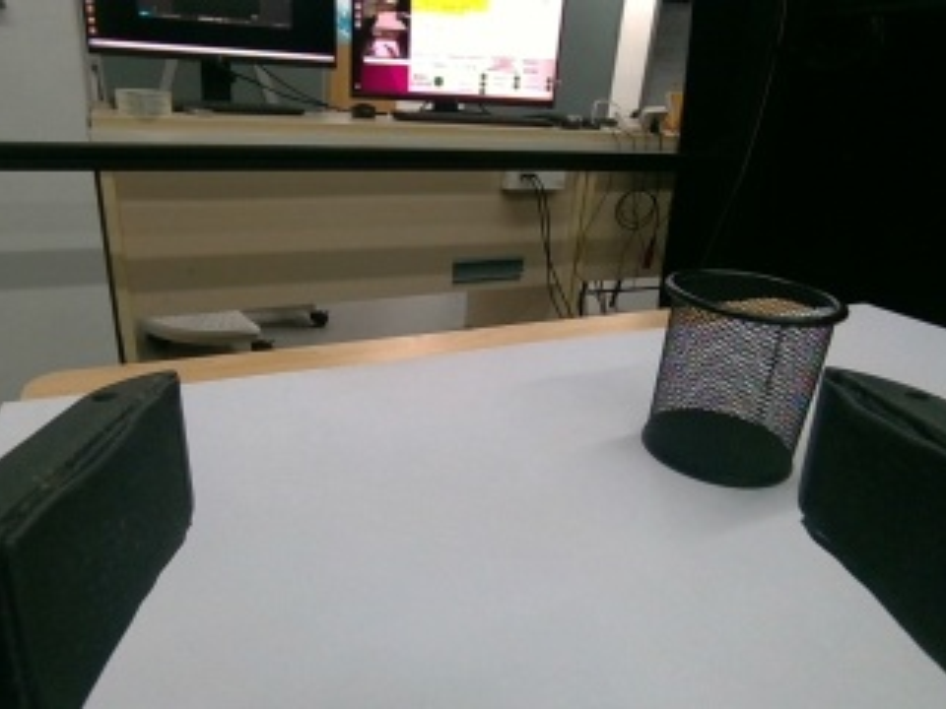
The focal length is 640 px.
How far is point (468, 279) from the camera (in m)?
1.687
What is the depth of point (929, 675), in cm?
23.0
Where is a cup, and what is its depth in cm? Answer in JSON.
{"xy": [752, 323], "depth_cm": 30.8}
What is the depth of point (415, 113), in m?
1.726
